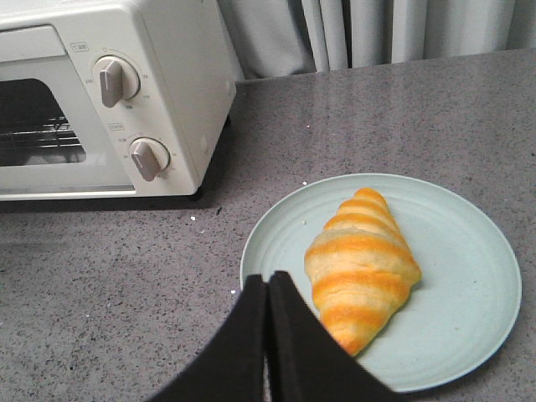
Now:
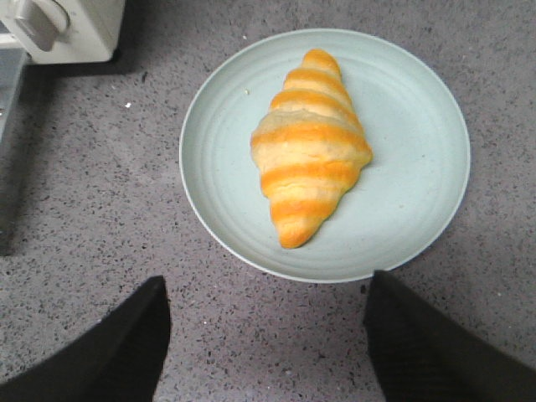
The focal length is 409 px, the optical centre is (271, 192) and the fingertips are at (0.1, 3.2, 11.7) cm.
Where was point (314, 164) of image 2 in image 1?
[362, 272]
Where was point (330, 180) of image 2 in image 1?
[379, 290]
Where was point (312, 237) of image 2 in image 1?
[364, 352]
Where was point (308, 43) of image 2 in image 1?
[358, 184]
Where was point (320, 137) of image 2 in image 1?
[367, 248]
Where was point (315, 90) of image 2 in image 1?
[363, 213]
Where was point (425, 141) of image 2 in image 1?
[475, 268]
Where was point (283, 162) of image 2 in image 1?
[333, 270]
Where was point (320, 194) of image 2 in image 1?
[369, 302]
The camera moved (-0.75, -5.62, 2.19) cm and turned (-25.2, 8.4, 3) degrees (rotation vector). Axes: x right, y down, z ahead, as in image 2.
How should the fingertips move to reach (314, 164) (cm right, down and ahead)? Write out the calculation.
Same point in image 1: (362, 272)
Lens distortion: small
With the camera's turn undone = (362, 272) rotated by (25.2, -8.4, -3) degrees = (300, 86)
Disparity in y = 86 - 164 = -78 px
Pixels from centre = 86 - 192 = -106 px
Depth = (focal length * move down - pixels from centre * move ahead) / disparity = (409 * (-5.62) - (-106) * 2.19) / (-78) = (-2298.58 - (-232.14)) / (-78) = -2066.44 / (-78) = 26.5 cm
Right of the camera = (x - centre x) * depth / focal length = (314 - 271) * 26.5 / 409 = 2.8 cm
Down from the camera = (y - centre y) * depth / focal length = (164 - 192) * 26.5 / 409 = -1.8 cm
Offset = (right, down, depth) - fingertips = (2.8, -1.8, 26.5) - (0.1, 3.2, 11.7) = (2.7, -5.0, 14.8) cm
Between the fingers? no
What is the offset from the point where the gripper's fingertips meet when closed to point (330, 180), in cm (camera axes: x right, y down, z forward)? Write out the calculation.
Same point in image 1: (379, 290)
Lens distortion: small
With the camera's turn undone = (379, 290) rotated by (25.2, -8.4, -3) degrees = (316, 103)
Disparity in y = 103 - 180 = -77 px
Pixels from centre = 103 - 192 = -89 px
Depth = (focal length * move down - pixels from centre * move ahead) / disparity = (409 * (-5.62) - (-89) * 2.19) / (-77) = (-2298.58 - (-194.91)) / (-77) = -2103.67 / (-77) = 27.3 cm
Right of the camera = (x - centre x) * depth / focal length = (330 - 271) * 27.3 / 409 = 3.9 cm
Down from the camera = (y - centre y) * depth / focal length = (180 - 192) * 27.3 / 409 = -0.8 cm
Offset = (right, down, depth) - fingertips = (3.9, -0.8, 27.3) - (0.1, 3.2, 11.7) = (3.8, -4.0, 15.6) cm
Between the fingers? no
